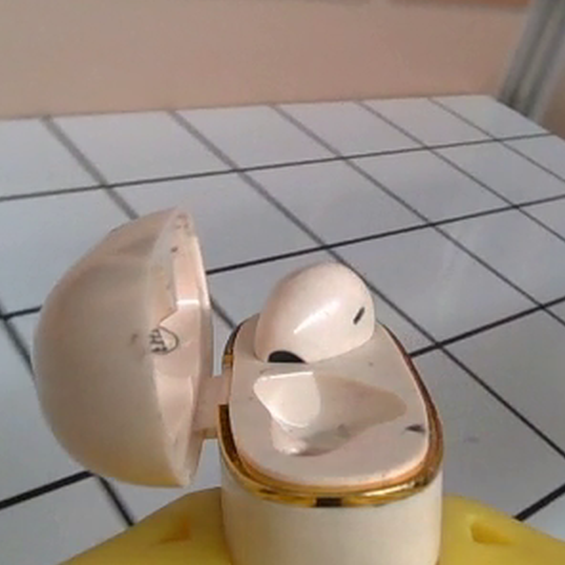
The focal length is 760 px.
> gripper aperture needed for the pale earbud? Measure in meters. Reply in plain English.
0.015 m or so.
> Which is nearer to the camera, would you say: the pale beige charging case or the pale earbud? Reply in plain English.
That's the pale beige charging case.
